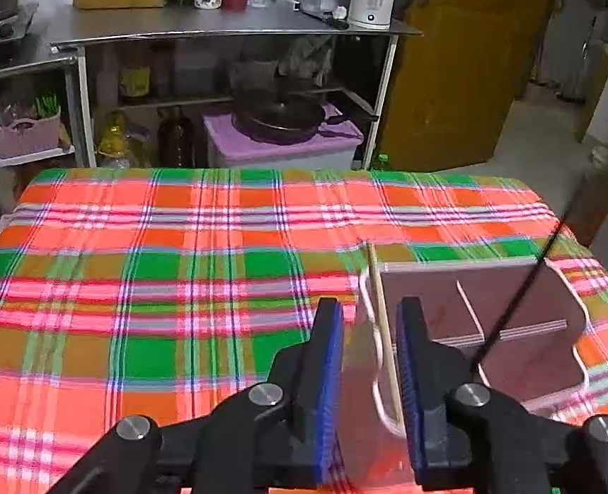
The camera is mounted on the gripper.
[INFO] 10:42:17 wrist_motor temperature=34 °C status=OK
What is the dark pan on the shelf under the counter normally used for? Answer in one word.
Cooking
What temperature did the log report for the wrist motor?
The log reported a wrist motor temperature of 34 °C.
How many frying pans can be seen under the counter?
There is one frying pan under the counter.
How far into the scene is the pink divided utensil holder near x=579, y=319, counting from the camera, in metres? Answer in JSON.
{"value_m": 0.25}
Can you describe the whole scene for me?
A gripper with two dark fingers reaches over a table covered with a bright plaid cloth in red, green and white. A pinkish divided container stands on the table with a thin light-coloured stick at its near side. Behind the table is a metal counter with a dark pan and other household items stored beneath it.
